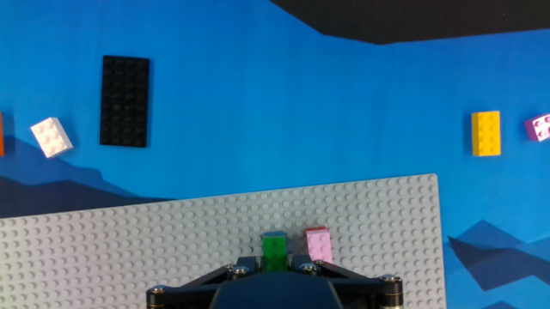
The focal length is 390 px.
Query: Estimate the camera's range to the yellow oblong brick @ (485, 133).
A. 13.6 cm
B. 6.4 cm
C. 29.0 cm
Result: C. 29.0 cm
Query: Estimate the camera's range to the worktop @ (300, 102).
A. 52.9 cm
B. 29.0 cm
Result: B. 29.0 cm
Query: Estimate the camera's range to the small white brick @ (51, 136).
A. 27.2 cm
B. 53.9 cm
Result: A. 27.2 cm
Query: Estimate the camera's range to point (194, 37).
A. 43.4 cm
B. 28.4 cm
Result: B. 28.4 cm
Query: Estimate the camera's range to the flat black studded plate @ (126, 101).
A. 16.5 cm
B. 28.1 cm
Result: B. 28.1 cm
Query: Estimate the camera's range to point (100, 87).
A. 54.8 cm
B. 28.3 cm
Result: B. 28.3 cm
